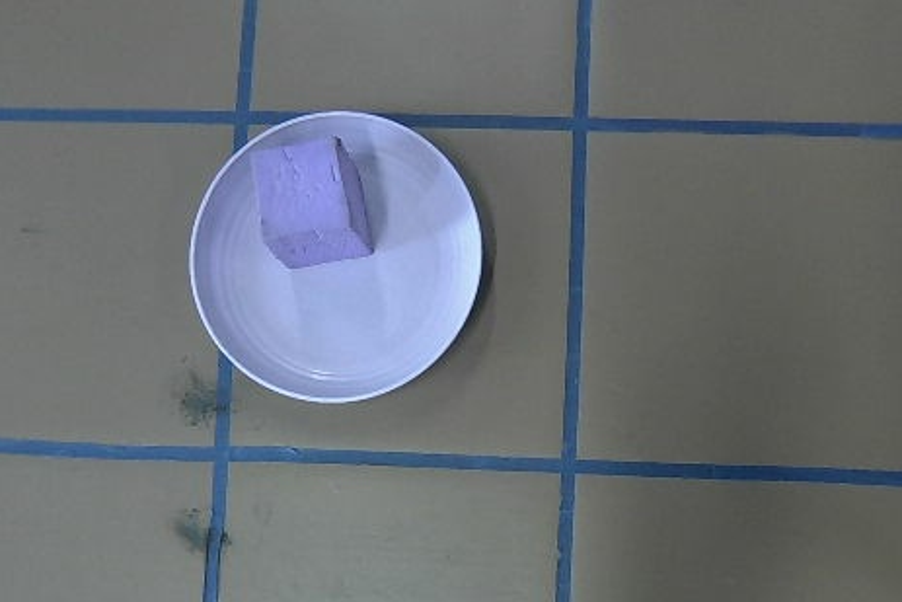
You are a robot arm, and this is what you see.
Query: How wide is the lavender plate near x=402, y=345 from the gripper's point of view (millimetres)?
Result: 198mm
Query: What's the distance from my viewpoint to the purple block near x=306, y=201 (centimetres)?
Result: 57cm
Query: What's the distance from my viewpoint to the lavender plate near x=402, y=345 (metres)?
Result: 0.62m
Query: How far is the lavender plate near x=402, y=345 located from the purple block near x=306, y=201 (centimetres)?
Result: 11cm
